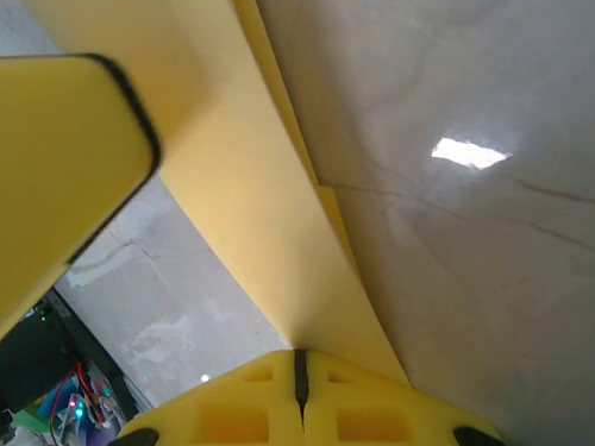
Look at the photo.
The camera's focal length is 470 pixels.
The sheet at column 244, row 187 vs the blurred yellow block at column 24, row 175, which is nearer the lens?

Going with the blurred yellow block.

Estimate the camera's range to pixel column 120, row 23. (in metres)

I'd say 0.087 m.

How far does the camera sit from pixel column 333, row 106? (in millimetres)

It's roughly 58 mm from the lens.

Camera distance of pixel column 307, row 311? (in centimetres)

Approximately 8.6 cm.

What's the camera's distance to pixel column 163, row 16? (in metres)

Approximately 0.075 m.

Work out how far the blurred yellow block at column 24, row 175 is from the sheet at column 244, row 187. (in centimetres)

Looks like 4.0 cm.

